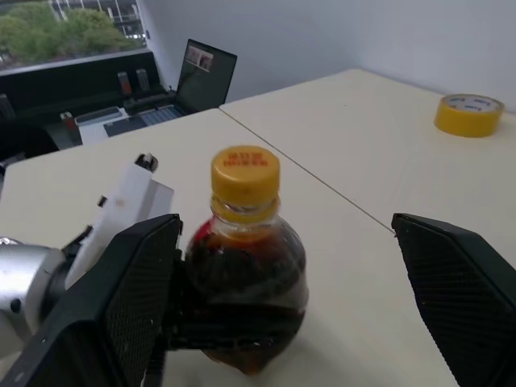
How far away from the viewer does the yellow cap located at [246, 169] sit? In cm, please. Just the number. 12.9
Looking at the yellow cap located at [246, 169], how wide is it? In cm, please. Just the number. 2.7
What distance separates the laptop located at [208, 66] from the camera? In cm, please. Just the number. 96.8
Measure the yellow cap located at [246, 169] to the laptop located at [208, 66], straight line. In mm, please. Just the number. 932
